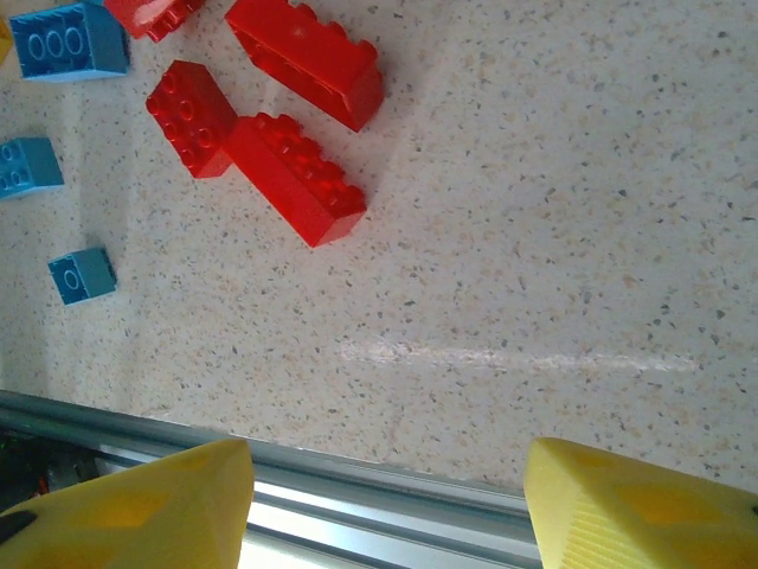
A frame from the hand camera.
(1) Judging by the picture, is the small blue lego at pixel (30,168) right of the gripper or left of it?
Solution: left
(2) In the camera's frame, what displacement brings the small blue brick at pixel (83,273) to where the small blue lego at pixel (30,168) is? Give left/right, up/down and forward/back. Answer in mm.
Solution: left by 33, then up by 67, then back by 2
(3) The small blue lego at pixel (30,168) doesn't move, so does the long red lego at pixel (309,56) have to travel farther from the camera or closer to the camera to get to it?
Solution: farther
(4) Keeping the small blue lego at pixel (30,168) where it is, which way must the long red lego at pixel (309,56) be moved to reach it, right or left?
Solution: left
